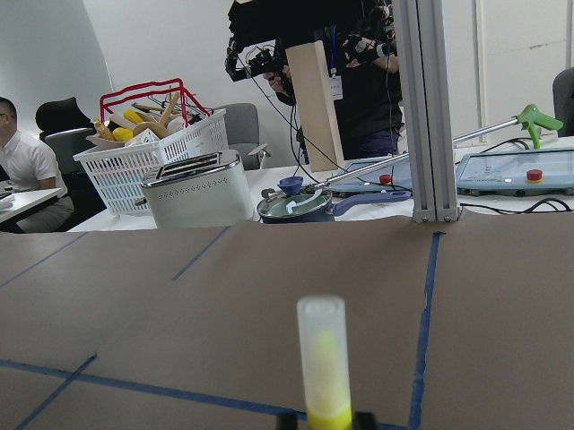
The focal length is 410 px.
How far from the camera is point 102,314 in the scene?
2.075 feet

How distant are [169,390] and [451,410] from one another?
288mm

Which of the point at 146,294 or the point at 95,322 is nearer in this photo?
the point at 95,322

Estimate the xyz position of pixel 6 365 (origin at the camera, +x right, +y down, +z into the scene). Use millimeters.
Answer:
(-386, 209, 565)

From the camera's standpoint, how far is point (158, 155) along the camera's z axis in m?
1.228

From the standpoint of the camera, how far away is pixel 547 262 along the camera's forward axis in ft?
1.664

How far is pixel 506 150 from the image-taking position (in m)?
1.108

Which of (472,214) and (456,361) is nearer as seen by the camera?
(456,361)

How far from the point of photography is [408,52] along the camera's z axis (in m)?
0.554

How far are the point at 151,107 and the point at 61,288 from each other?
883mm

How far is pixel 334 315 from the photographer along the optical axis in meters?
0.183

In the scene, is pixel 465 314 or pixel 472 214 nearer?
pixel 465 314

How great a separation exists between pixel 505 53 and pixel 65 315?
227.8 centimetres

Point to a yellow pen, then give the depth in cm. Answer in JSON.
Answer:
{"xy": [323, 358], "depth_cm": 18.0}

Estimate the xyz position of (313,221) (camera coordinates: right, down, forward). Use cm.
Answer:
(5.2, 1.7, 85.3)

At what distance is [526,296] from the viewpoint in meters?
0.459

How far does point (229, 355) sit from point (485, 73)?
221.1 cm

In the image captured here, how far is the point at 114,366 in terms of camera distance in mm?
510
